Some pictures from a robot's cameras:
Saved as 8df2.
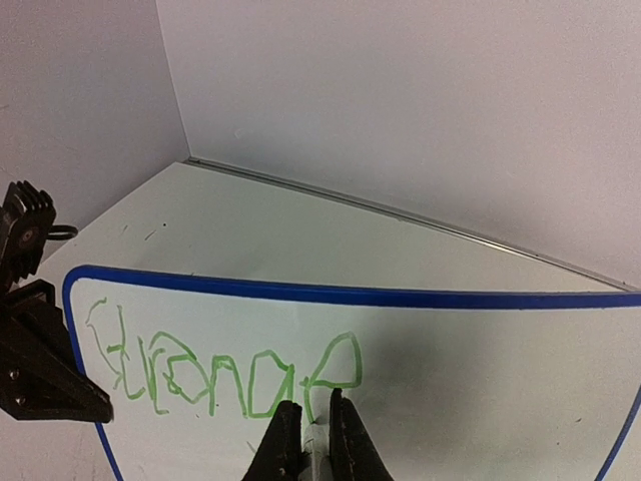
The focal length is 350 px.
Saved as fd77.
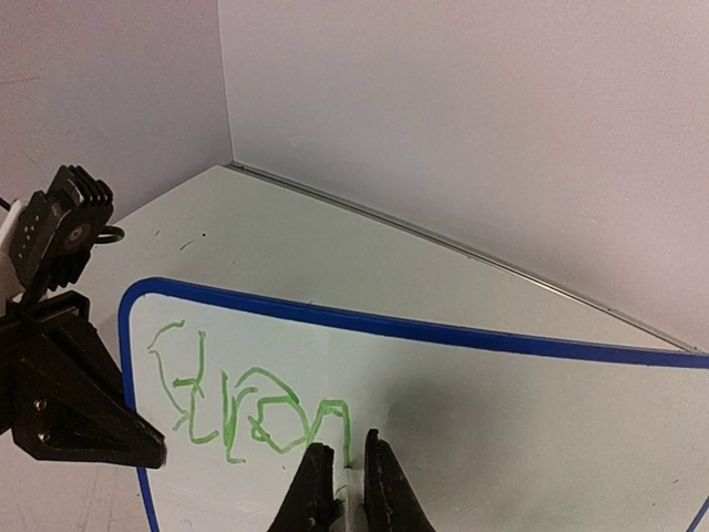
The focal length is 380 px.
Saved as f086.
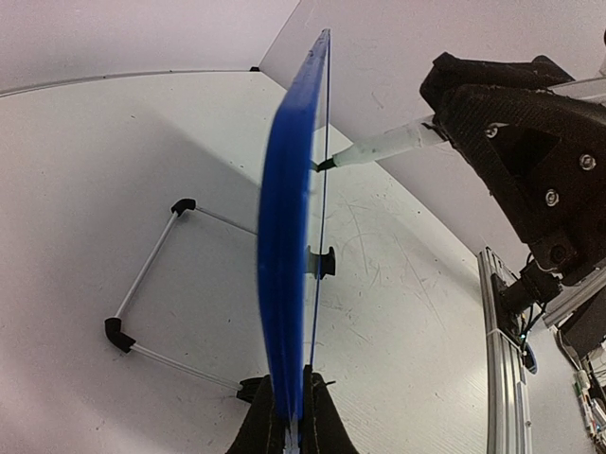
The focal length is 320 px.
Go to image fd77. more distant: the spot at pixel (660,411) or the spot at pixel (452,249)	the spot at pixel (452,249)
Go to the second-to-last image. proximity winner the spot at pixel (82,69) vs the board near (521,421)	the board near (521,421)
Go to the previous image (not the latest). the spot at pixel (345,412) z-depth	5.3 in
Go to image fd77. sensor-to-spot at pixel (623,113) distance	11.9 in
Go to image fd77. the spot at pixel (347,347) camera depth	5.1 in
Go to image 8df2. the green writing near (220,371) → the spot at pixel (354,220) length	14.6 in
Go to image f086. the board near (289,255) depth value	1.8 in
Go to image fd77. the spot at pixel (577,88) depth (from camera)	12.6 in
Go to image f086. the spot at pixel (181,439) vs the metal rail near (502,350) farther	the metal rail near (502,350)
